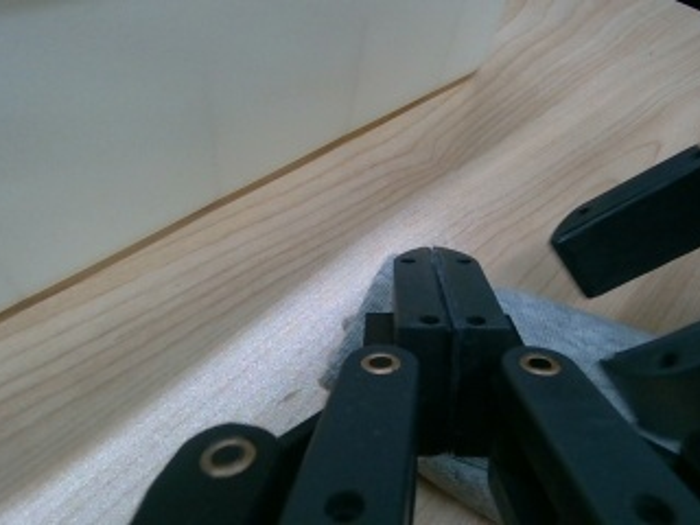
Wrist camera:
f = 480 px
Q: Depth comparison between the spot at pixel (519, 40) and the cloth at (578, 329): which is farther? Reply in plain English.
A: That would be the spot at pixel (519, 40).
Q: For the spot at pixel (563, 86) and the spot at pixel (5, 289), how much farther from the camera is the first in cm? Reply in plain English.
A: The spot at pixel (563, 86) sits 12.4 cm further back.
Q: Give me the depth of the spot at pixel (71, 125). (in cm) Reply in plain English.
A: The spot at pixel (71, 125) sits about 10.1 cm away.
Q: What is the distance between the camera and the spot at pixel (31, 97) in cm? Reply in plain English.
A: Looks like 9.2 cm.
Q: How far from the camera would you say the spot at pixel (149, 368) is in cm? Reply in plain English.
A: The camera is 11.9 cm from the spot at pixel (149, 368).
Q: Estimate depth: the spot at pixel (230, 106). (in cm) Reply in plain English.
A: The depth is 12.9 cm.
